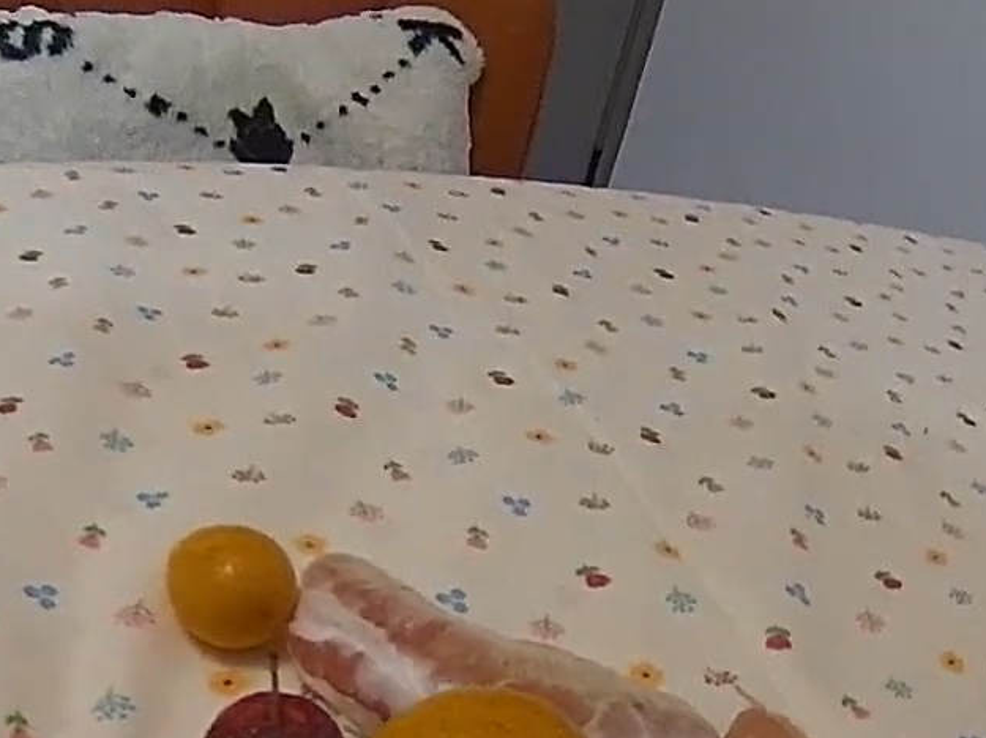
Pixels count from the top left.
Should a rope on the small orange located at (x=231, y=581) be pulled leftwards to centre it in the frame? no
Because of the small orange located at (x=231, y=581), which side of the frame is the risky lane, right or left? left
